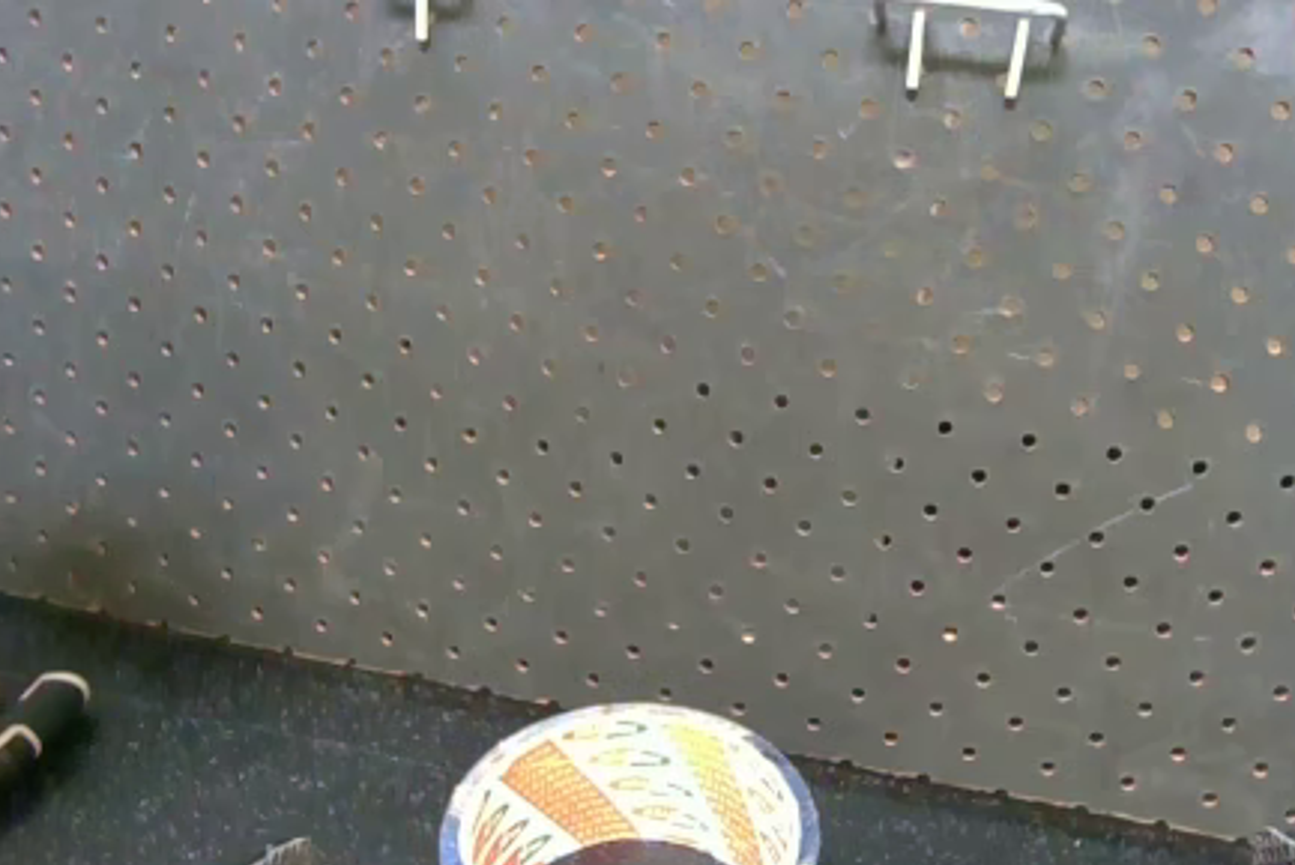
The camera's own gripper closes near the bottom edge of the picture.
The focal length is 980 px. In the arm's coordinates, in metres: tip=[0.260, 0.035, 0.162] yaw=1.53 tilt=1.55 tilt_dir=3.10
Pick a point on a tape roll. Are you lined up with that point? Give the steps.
Tape roll: pixel (632, 809)
Going straight down, the gripper lands: below the picture
Error right in the picture ~ -0.035 m
Error up in the picture ~ 0.140 m
Picture right, in the arm's axes = (cos(yaw), sin(yaw)) = (cos(1.53), sin(1.53)) = (0.041, 0.999)
Picture up, in the arm's axes = (-sin(yaw), cos(yaw)) = (-0.999, 0.041)
Move = error right * picture right + error up * picture up = -0.035 * (0.041, 0.999) + 0.140 * (-0.999, 0.041) = (-0.141, -0.029) m
New position = tip + move = (0.260, 0.035) + (-0.141, -0.029) = (0.119, 0.006) m
Distance to move = sqrt((-0.141)**2 + (-0.029)**2) = 0.144 m
Lined up (within 0.02 m)? 0.144 >= 0.02, so no
